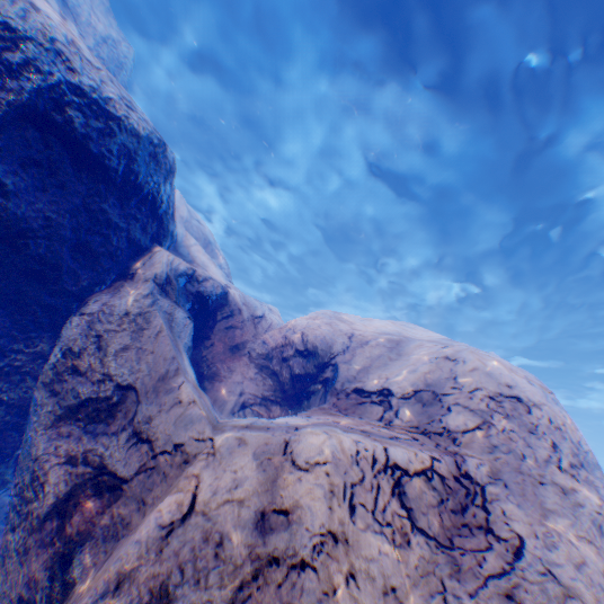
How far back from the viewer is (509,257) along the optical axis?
13443mm

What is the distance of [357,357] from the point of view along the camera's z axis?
5255 millimetres

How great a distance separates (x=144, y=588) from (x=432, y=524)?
2092 mm

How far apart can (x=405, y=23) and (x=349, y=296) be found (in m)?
13.7

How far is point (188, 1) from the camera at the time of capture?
29.4ft

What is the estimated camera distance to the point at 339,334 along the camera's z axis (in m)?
5.63

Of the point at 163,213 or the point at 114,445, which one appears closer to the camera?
the point at 114,445

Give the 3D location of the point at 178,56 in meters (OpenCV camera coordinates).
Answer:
(-3.51, -6.90, 10.38)

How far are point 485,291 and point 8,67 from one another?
54.0ft

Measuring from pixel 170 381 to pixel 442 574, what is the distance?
2873 millimetres

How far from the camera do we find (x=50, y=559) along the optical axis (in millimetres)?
2738

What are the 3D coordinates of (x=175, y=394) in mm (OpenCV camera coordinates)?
(-1273, 937, 3539)

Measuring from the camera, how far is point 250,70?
10.1 meters

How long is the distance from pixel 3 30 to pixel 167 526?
4462 mm

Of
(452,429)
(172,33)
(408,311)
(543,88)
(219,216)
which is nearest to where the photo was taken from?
(452,429)

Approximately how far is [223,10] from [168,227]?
23.2ft

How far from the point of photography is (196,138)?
13.0 m

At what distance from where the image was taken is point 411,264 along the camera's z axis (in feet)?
51.6

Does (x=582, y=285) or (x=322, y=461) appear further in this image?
(x=582, y=285)

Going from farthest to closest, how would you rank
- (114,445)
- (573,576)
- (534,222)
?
1. (534,222)
2. (114,445)
3. (573,576)

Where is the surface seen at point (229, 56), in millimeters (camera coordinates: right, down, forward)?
(-1971, -6565, 9909)

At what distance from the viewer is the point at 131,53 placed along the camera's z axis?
28.6ft

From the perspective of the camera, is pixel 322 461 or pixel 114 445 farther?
pixel 114 445
